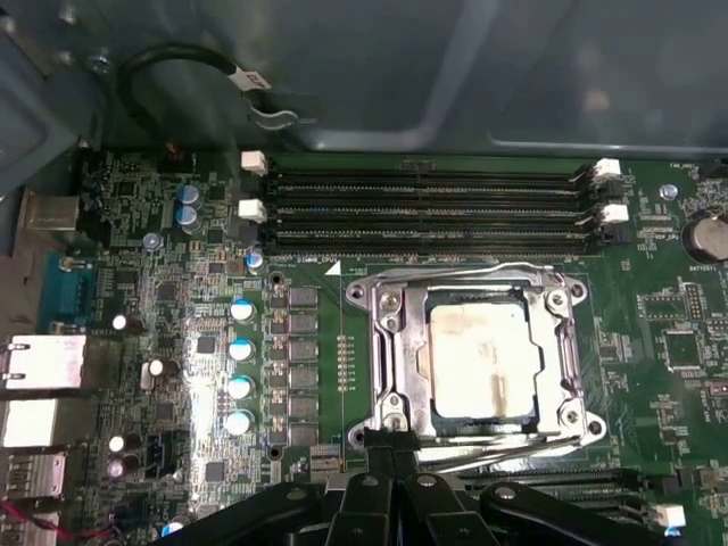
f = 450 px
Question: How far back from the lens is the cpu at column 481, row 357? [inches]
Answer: approx. 6.9 inches

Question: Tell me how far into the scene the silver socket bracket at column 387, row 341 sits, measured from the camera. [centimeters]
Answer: approx. 17.7 centimeters

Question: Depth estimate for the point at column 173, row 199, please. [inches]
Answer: approx. 7.4 inches

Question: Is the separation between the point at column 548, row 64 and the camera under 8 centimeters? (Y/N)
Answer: N

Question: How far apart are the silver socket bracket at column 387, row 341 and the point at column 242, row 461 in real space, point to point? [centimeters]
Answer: approx. 7.0 centimeters

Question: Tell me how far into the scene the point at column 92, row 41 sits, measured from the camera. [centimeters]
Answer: approx. 13.3 centimeters

